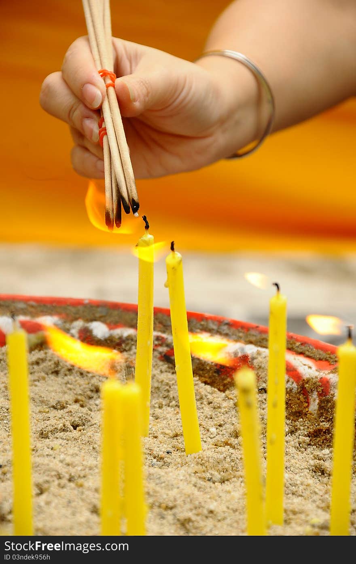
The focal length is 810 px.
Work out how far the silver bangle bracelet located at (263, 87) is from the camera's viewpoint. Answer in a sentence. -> The camera sees the silver bangle bracelet located at (263, 87) at a depth of 49.6cm.
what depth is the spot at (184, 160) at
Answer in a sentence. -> The distance between the lens and the spot at (184, 160) is 50.2cm.
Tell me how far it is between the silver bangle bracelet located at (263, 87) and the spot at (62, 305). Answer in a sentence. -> The silver bangle bracelet located at (263, 87) and the spot at (62, 305) sit about 20.3cm from each other.
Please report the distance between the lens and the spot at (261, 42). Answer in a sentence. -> Judging by eye, the spot at (261, 42) is 50.5cm from the camera.
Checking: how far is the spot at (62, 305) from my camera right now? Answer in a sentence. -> Looking through the camera, the spot at (62, 305) is about 38.3cm away.
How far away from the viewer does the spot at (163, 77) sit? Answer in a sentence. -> The spot at (163, 77) sits 38.7cm from the camera.
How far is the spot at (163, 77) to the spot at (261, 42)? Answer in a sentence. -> The actual distance between the spot at (163, 77) and the spot at (261, 42) is close to 14.2cm.
